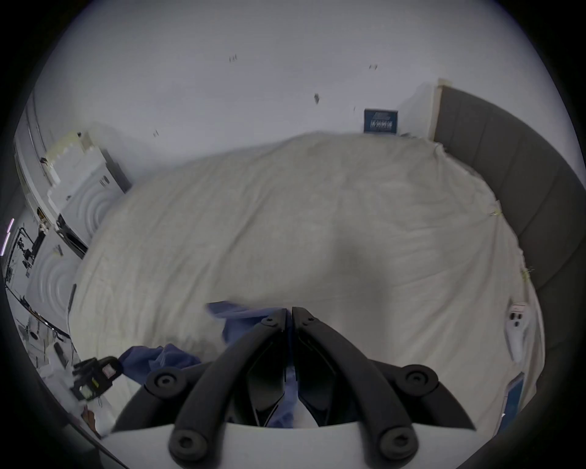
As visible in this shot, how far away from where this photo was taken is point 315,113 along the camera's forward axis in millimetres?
689

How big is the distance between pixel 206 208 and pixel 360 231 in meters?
0.427

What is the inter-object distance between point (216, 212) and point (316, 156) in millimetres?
377

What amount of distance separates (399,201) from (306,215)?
230 mm

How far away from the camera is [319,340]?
69 millimetres

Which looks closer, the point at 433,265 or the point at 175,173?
the point at 433,265

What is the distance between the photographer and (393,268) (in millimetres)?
269

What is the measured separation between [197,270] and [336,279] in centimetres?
28.9

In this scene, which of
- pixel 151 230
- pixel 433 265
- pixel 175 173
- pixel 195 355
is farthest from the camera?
pixel 175 173

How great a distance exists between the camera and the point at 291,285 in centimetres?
29.0

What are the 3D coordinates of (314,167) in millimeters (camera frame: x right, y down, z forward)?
(65, -208, 510)

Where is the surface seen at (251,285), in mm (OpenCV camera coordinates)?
(-76, 93, 301)

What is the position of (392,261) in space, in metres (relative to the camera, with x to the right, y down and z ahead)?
(0.179, 0.048, 0.278)

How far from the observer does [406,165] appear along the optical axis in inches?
17.46

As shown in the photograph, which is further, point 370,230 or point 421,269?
point 370,230

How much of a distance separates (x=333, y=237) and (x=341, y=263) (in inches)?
2.28

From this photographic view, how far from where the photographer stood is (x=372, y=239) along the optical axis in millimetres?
315

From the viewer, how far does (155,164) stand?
92.1cm

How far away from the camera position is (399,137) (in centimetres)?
61.4

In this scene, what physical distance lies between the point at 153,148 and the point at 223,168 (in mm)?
742

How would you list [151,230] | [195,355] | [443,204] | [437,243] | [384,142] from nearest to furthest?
[195,355] < [437,243] < [443,204] < [151,230] < [384,142]

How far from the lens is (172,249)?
0.393m

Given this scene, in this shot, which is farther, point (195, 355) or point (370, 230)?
point (370, 230)
